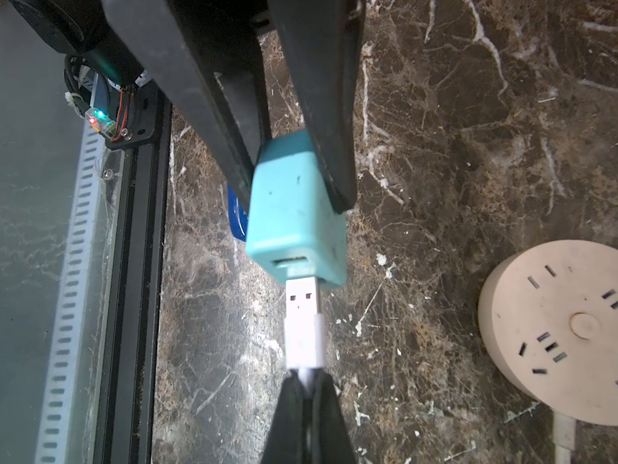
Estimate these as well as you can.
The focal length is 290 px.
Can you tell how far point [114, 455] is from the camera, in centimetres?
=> 26.3 centimetres
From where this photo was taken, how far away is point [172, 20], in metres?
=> 0.077 metres
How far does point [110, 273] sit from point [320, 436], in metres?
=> 0.322 metres
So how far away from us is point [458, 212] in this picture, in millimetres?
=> 237 millimetres
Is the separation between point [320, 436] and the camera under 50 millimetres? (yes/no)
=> No
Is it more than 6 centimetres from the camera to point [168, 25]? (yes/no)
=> Yes
